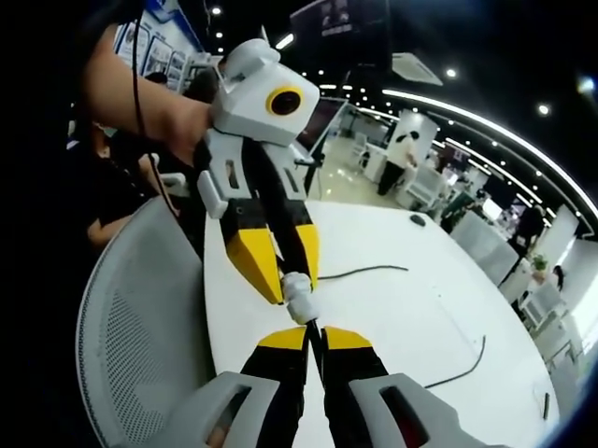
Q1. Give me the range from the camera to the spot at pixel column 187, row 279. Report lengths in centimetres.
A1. 29.9

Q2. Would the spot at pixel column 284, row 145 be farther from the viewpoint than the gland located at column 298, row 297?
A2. Yes

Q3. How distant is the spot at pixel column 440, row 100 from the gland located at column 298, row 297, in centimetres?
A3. 544.3

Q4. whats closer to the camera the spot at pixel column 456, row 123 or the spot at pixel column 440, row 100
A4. spot at pixel column 440, row 100

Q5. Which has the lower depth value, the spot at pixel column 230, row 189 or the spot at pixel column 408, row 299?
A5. spot at pixel column 230, row 189

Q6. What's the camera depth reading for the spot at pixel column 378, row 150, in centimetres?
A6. 395.6

